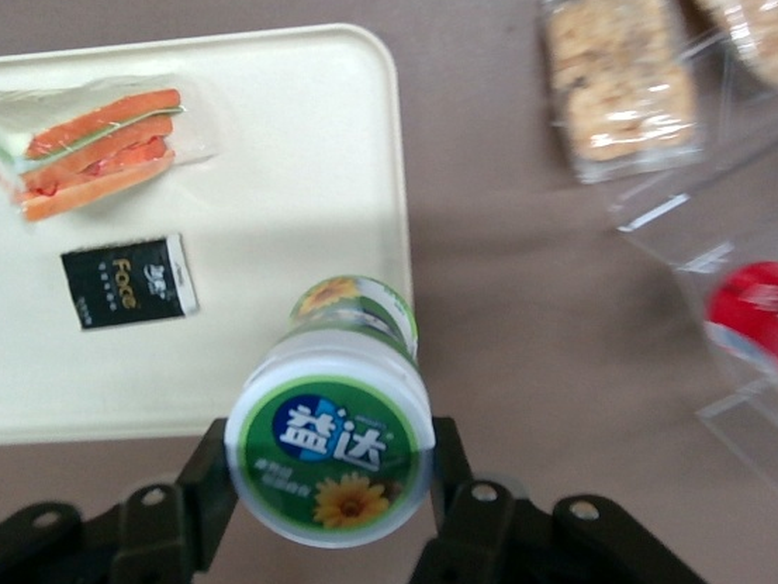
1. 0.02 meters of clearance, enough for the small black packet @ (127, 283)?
No.
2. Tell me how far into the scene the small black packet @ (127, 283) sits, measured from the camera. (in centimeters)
About 34.3 centimeters from the camera.
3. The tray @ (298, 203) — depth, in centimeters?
The depth is 35.8 centimeters.
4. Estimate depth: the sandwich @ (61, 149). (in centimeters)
The depth is 26.8 centimeters.
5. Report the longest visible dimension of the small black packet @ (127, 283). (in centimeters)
Somewhere around 7.4 centimeters.
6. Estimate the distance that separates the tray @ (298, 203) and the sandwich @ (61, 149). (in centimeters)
14.1 centimeters or so.
